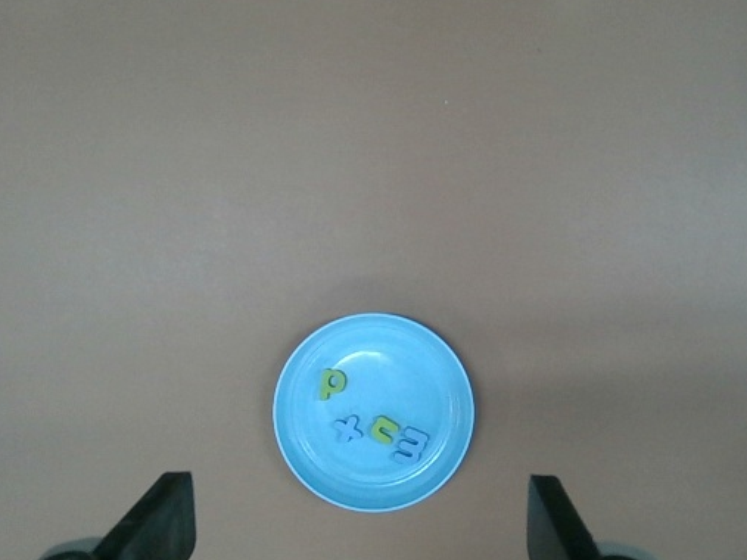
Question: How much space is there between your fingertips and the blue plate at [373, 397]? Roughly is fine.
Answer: ~0.42 m

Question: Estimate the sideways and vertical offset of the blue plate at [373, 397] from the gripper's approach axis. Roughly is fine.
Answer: 0.01 m left and 0.08 m down

